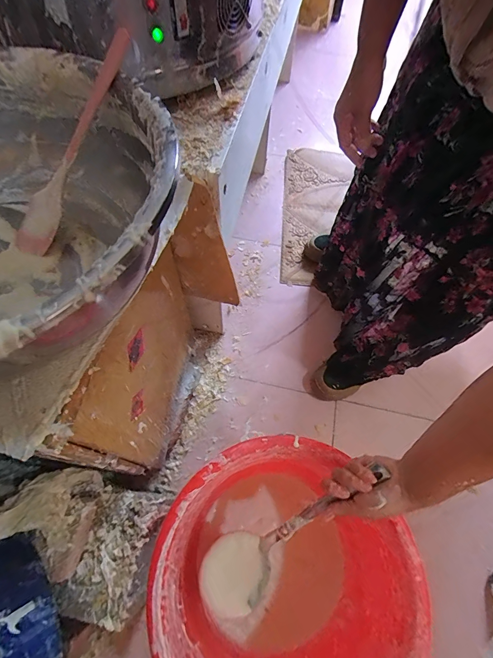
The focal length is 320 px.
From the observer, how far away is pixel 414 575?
45.2cm

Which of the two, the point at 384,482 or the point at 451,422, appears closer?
the point at 451,422

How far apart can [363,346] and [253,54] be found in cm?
64.5

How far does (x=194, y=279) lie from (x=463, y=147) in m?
0.51

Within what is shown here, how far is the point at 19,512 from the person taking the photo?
0.47m

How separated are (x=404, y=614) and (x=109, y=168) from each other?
0.72 meters

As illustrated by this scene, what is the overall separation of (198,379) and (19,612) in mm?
533

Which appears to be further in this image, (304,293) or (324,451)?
(304,293)

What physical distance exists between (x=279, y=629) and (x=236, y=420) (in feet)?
1.32

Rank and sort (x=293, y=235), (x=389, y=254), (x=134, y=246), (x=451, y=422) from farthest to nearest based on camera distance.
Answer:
(x=293, y=235)
(x=389, y=254)
(x=451, y=422)
(x=134, y=246)

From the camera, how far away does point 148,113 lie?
0.988ft

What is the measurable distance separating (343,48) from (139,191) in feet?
6.45

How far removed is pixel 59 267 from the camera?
14.43 inches

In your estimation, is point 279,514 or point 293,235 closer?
point 279,514

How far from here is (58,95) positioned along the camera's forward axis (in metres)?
0.37

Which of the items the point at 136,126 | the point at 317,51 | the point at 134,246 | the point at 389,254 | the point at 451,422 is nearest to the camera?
the point at 134,246

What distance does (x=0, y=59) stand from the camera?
13.54 inches

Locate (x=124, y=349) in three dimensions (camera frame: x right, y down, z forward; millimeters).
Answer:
(-169, 28, 448)

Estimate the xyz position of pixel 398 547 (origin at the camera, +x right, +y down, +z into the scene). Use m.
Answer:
(0.224, 0.319, 0.484)

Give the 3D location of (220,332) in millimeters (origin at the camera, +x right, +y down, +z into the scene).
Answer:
(-76, 7, 937)

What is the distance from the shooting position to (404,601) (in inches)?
18.20

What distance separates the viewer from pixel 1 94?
1.202 feet

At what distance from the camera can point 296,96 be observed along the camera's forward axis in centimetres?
145.8
